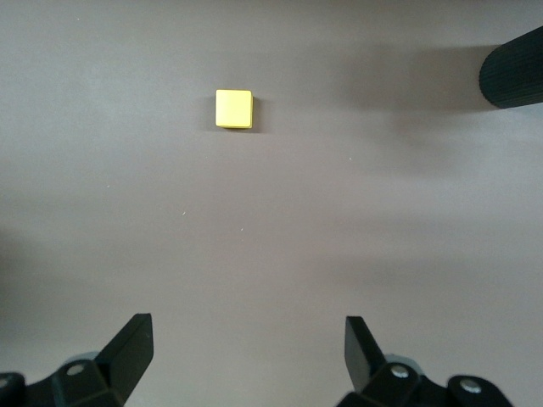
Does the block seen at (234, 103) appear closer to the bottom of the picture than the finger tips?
no
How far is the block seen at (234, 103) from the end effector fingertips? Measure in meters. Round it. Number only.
0.36
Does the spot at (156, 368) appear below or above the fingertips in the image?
below
